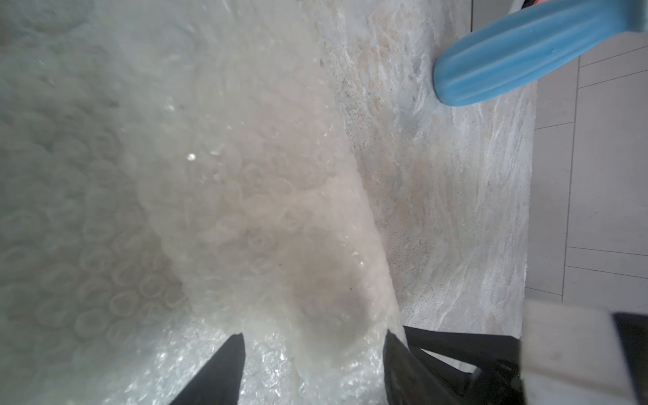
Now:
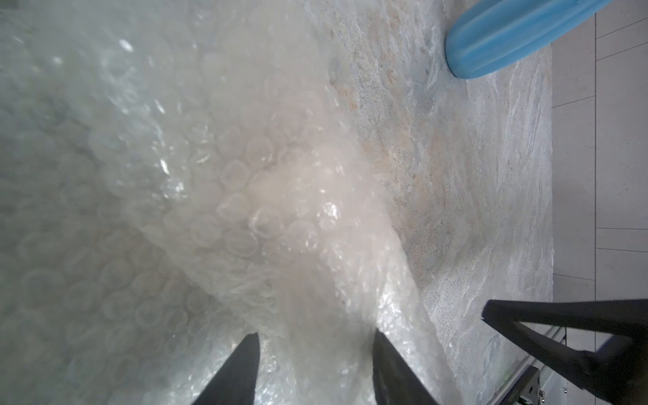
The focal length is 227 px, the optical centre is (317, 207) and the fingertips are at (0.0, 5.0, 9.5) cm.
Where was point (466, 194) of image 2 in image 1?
[446, 215]
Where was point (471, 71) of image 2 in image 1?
[457, 99]
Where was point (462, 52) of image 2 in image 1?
[450, 81]
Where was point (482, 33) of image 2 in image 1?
[467, 66]
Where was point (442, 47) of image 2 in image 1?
[430, 74]
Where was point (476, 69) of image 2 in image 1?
[462, 98]
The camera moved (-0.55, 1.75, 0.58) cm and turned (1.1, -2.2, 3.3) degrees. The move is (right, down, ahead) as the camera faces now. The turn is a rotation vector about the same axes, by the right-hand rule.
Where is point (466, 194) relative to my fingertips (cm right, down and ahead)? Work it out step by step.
Match in image 1: (446, 215)
Lens distortion: small, but non-square pixels can throw off triangulation
Estimated depth ~ 24.1 cm
Right of the camera ~ 15.9 cm
Down from the camera ~ -1.2 cm
From the fingertips = (right, down, depth) - fingertips = (15.9, -1.2, 24.1) - (0.0, 5.0, 9.5) = (15.9, -6.2, 14.6) cm
Between the fingers? no
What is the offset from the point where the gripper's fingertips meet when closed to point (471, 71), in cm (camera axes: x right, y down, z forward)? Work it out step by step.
Match in image 1: (457, 99)
Lens distortion: small, but non-square pixels can throw off triangulation
Estimated depth ~ 22.0 cm
Right of the camera ~ 15.0 cm
Down from the camera ~ -12.4 cm
From the fingertips = (right, down, depth) - fingertips = (15.0, -12.4, 22.0) - (0.0, 5.0, 9.5) = (15.0, -17.4, 12.5) cm
Between the fingers? no
